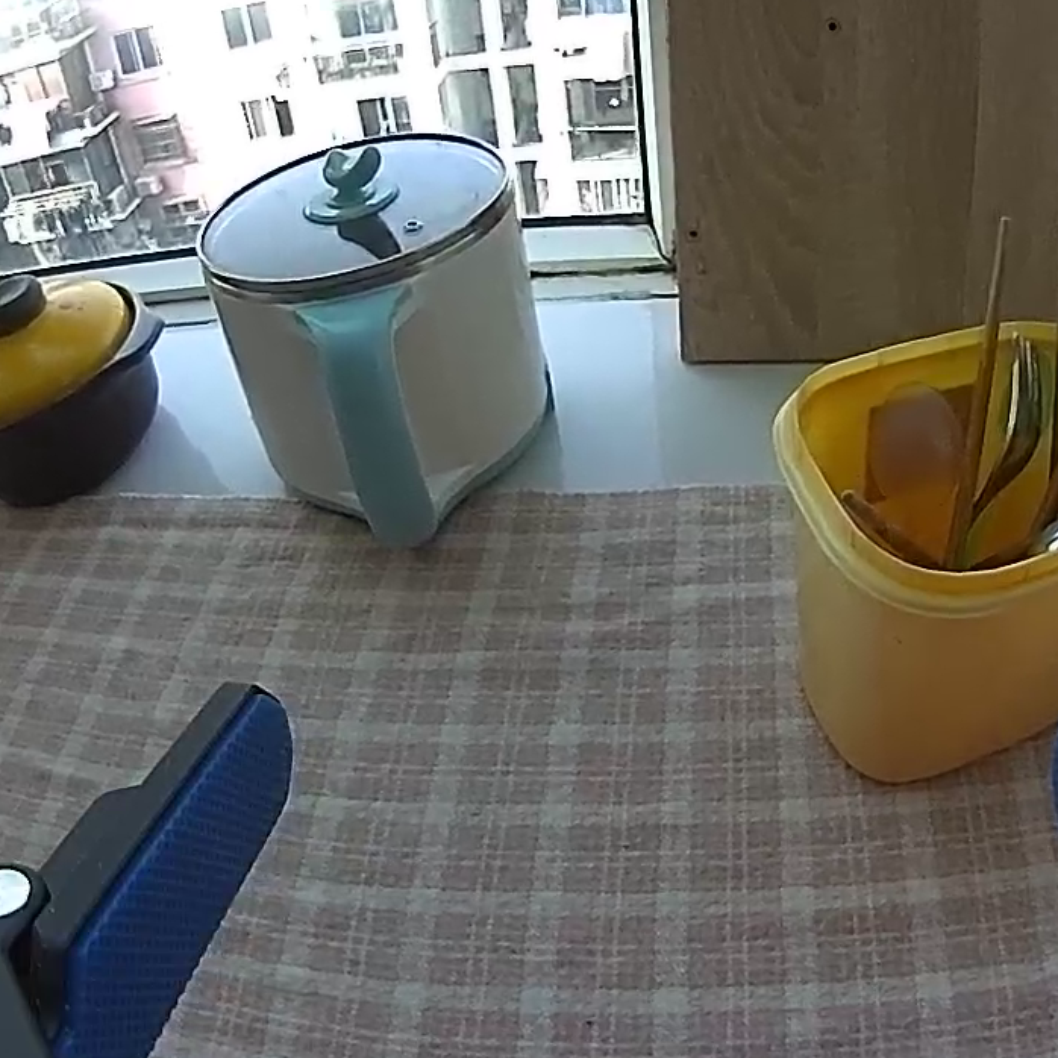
**Cutting the print down the middle and keeping only the right piece, would you still have most of the white cooker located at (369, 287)?
1) no 2) yes**
1) no

**With pixel x increasing to the right, is the image centre's x minus the white cooker's x-coordinate negative or positive?
1) negative 2) positive**
2) positive

